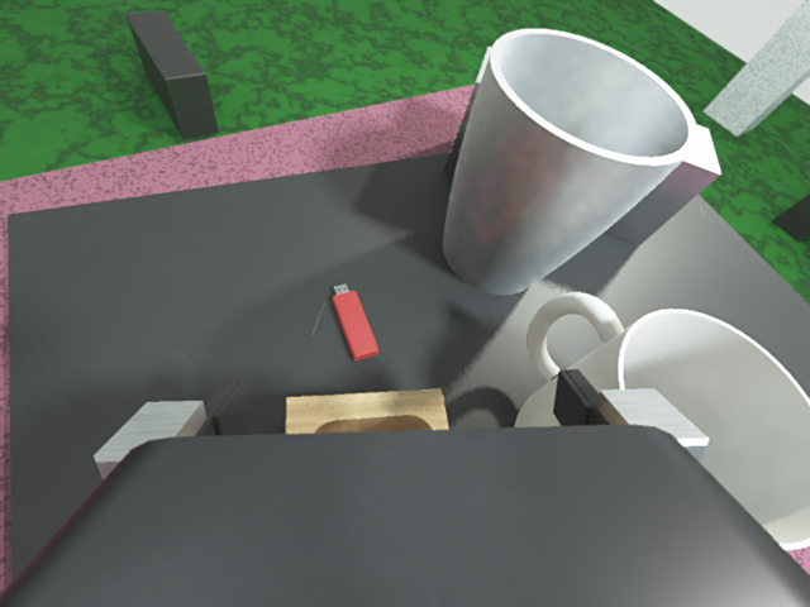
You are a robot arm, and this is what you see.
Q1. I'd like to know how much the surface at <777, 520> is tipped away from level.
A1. Approx. 89°.

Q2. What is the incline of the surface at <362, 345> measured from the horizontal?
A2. Approx. 1°.

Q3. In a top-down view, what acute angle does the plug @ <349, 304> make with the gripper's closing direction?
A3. Approx. 69°.

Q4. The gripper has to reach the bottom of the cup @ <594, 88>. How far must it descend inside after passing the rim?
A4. Approx. 0.115 meters.

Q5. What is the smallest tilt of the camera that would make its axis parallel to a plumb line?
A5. Approx. 33°.

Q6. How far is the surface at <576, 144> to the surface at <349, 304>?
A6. Approx. 0.137 meters.

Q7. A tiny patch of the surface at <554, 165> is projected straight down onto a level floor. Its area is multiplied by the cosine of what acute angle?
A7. Approx. 88°.

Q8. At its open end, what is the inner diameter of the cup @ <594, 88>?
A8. Approx. 0.092 meters.

